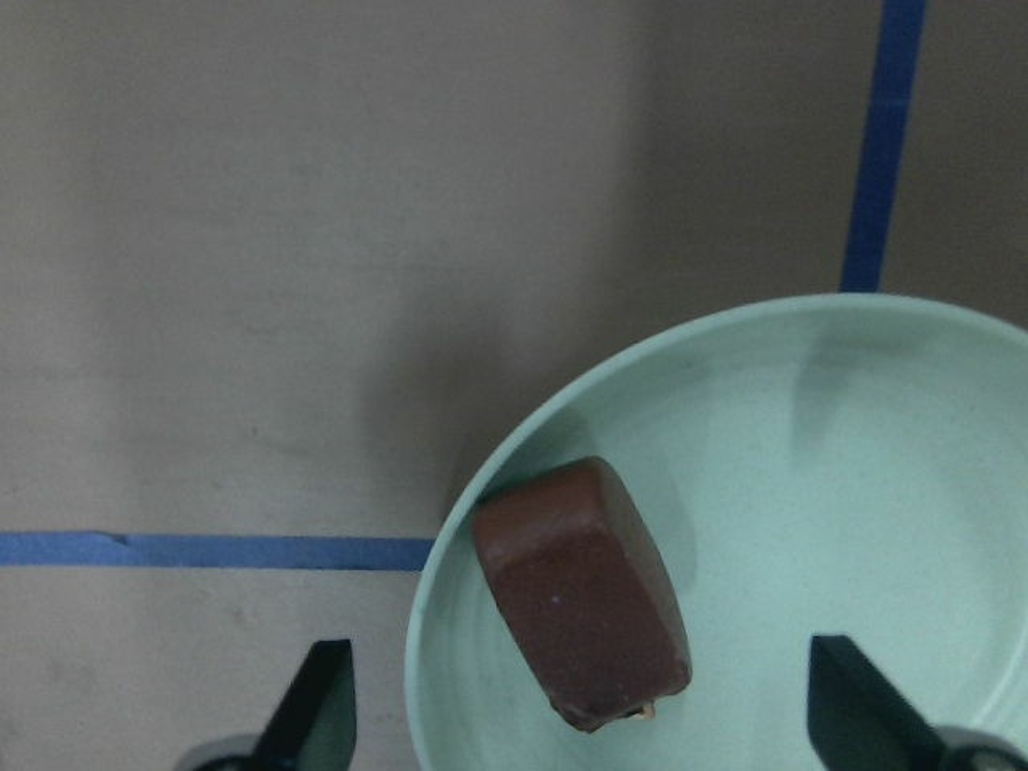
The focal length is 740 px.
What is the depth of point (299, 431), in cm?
19.3
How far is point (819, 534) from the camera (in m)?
0.202
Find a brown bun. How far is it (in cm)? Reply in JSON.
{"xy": [583, 593], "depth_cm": 15.8}
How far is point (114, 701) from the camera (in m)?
0.216
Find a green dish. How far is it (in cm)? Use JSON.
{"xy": [836, 484], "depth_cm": 19.8}
